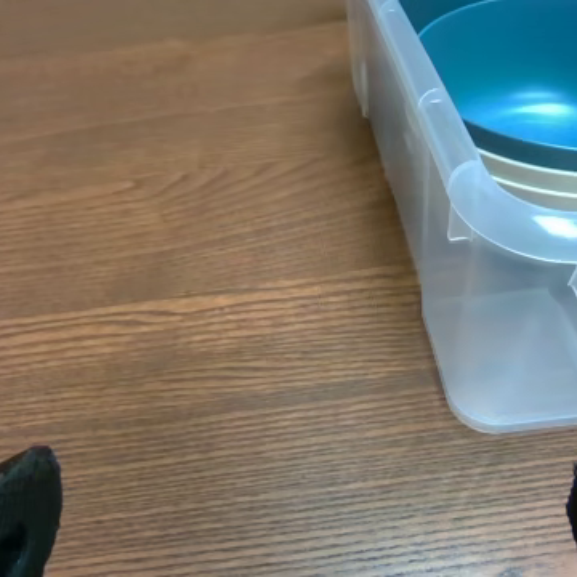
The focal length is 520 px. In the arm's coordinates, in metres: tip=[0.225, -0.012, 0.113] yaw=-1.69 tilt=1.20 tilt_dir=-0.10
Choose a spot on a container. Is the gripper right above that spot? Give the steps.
Container: pixel (571, 343)
Spot straight below the gripper: below the image
Error right in the image ≈ 0.086 m
Error up in the image ≈ 0.070 m
Image right, in the arm's axes = (cos(yaw), sin(yaw)) = (cos(-1.69), sin(-1.69)) = (-0.119, -0.993)
Image up, in the arm's axes = (-sin(yaw), cos(yaw)) = (0.993, -0.119)
Move = error right × image right + error up × image up = 0.086 × (-0.119, -0.993) + 0.070 × (0.993, -0.119) = (0.059, -0.094) m
Goal = tip + move = (0.225, -0.012) + (0.059, -0.094) = (0.284, -0.106) m
Distance to move = √(0.059² + (-0.094)²) = 0.111 m
Lined up (within 0.02 m)? 0.111 ≥ 0.02, so no
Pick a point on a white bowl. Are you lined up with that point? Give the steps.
White bowl: pixel (564, 181)
Spot straight below the gripper: below the image
Error right in the image ≈ 0.103 m
Error up in the image ≈ 0.146 m
Image right, in the arm's axes = (cos(yaw), sin(yaw)) = (cos(-1.69), sin(-1.69)) = (-0.119, -0.993)
Image up, in the arm's axes = (-sin(yaw), cos(yaw)) = (0.993, -0.119)
Move = error right × image right + error up × image up = 0.103 × (-0.119, -0.993) + 0.146 × (0.993, -0.119) = (0.133, -0.120) m
Goal = tip + move = (0.225, -0.012) + (0.133, -0.120) = (0.358, -0.132) m
Distance to move = √(0.133² + (-0.120)²) = 0.179 m
Lined up (within 0.02 m)? 0.179 ≥ 0.02, so no
